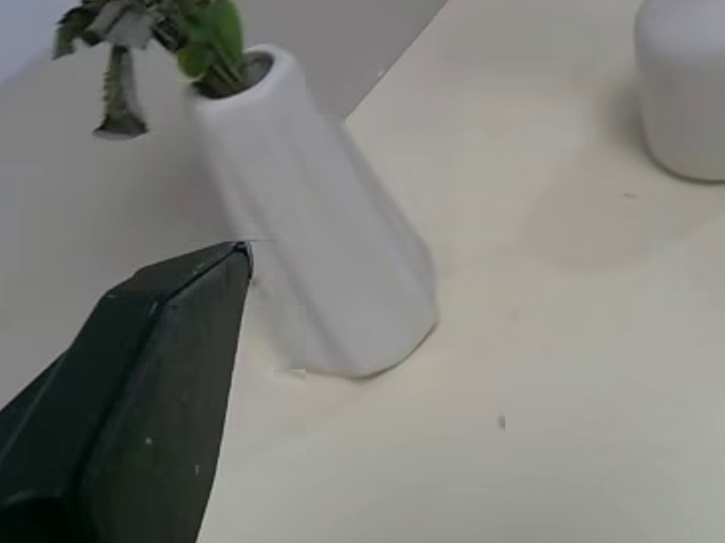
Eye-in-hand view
How far into the scene is the spot at <720, 34>, counting from the camera, in centimetres? A rough figure will do. Answer: 31
The spot at <642, 154> and the spot at <280, 284>: which one is nearer to the camera? Answer: spot at <280, 284>
Tell me how far it is between the spot at <316, 212> and the spot at <642, 154>. In centimetres, please. A rough figure will do. Answer: 19
